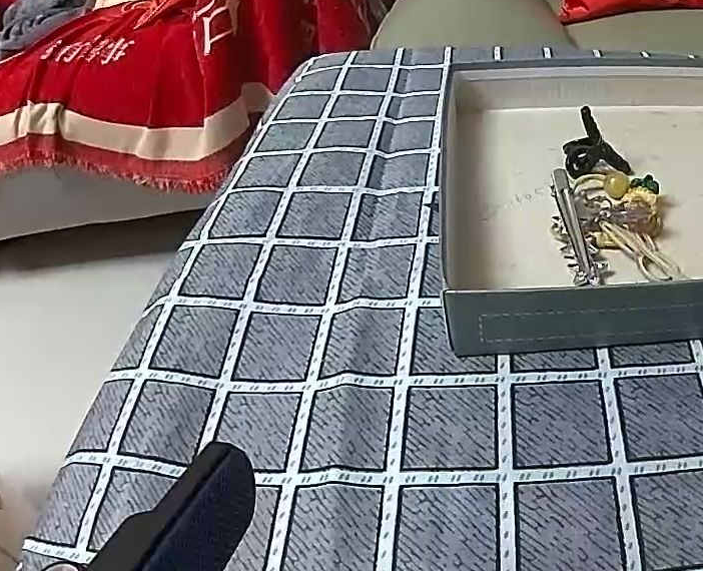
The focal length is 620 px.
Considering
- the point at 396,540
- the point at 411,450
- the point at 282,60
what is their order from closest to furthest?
the point at 396,540 < the point at 411,450 < the point at 282,60

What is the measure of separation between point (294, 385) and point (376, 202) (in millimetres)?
122

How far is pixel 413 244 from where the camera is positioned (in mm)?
296

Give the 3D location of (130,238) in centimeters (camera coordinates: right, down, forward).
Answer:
(-51.2, -10.1, 135.4)

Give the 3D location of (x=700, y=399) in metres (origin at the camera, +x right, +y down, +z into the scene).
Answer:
(0.126, 0.044, 0.198)

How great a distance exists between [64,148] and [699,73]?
99.3cm

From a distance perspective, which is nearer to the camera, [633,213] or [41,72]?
[633,213]

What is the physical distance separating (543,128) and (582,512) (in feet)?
0.803

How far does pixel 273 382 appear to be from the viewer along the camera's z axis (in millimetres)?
253

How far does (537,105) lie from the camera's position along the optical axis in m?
0.372

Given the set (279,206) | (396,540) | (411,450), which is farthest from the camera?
(279,206)

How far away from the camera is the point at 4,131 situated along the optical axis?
993 mm

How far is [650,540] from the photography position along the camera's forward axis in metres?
0.166

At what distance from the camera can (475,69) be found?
365 millimetres

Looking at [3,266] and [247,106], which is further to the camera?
[3,266]

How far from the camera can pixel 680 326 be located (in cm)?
21.3

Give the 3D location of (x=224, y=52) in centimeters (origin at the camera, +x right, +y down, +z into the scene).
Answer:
(-19.6, -32.8, 84.0)

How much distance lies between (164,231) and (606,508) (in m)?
1.285

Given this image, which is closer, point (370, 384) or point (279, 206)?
point (370, 384)

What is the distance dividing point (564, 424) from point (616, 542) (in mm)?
50

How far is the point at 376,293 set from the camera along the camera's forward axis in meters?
0.277

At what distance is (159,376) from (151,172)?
0.812 m

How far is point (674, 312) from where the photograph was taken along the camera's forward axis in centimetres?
20.8
